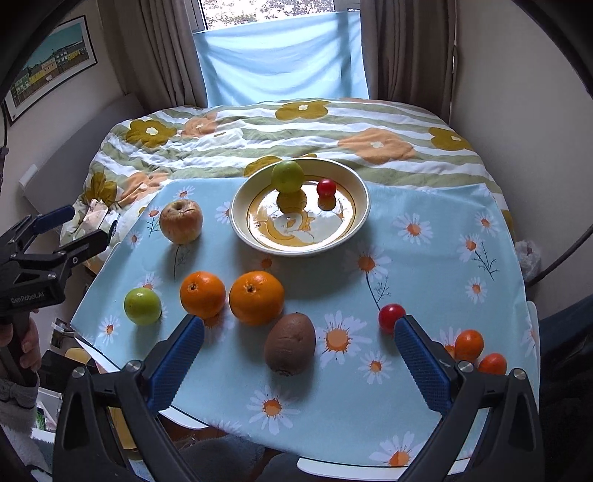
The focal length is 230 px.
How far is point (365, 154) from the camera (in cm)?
69.2
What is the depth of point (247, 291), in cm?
22.3
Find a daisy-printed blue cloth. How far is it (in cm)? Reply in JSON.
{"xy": [437, 253], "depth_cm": 27.3}
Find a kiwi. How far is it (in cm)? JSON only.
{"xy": [289, 349], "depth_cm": 19.8}
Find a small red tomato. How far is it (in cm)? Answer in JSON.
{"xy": [390, 313], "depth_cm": 21.4}
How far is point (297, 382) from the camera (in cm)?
20.9
